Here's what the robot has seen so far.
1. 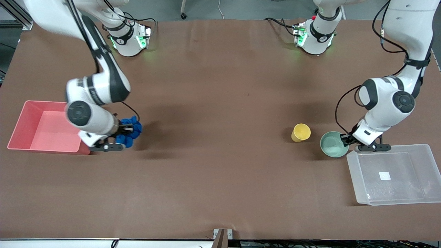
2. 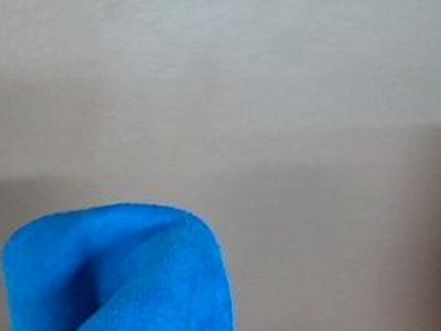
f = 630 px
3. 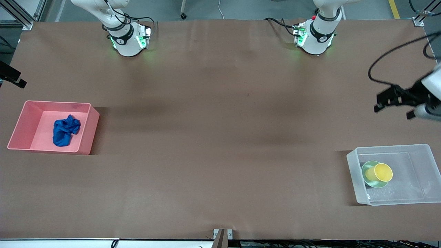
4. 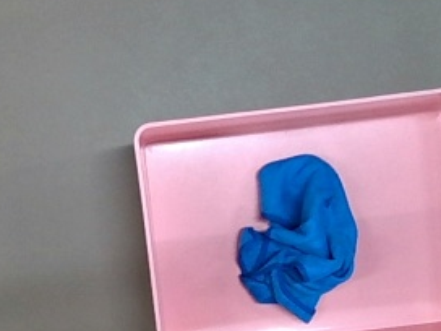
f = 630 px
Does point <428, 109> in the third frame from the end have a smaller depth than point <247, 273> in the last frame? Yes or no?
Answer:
Yes
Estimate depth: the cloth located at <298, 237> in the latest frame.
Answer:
615 mm
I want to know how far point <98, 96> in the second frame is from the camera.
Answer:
281 mm
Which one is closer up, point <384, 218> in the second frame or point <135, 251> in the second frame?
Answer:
Point <135, 251> in the second frame
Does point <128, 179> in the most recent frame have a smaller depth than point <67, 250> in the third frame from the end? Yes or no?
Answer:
No
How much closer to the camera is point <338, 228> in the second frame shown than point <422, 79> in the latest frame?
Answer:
351 mm
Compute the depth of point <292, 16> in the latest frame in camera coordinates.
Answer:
655 mm
